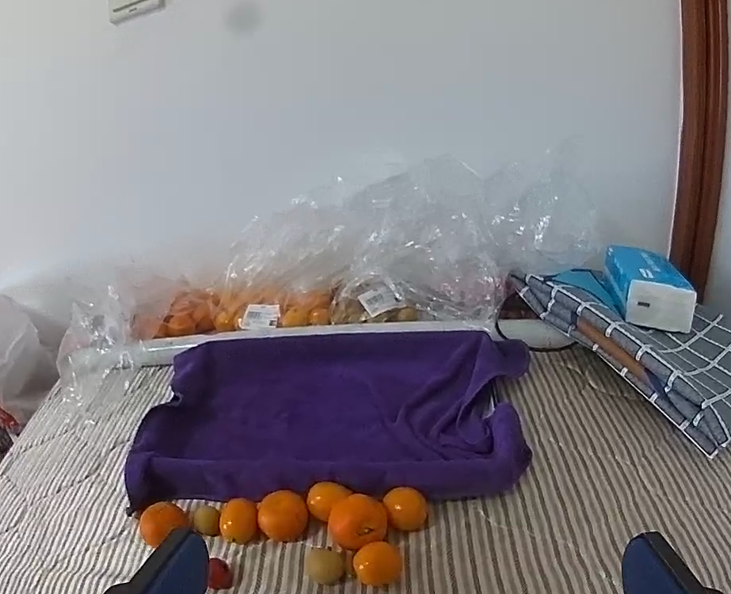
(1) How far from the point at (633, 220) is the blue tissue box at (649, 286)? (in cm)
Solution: Roughly 24.0 centimetres in a straight line.
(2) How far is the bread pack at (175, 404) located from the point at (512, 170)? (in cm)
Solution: I can't answer that: there isn't a bread pack in the photo.
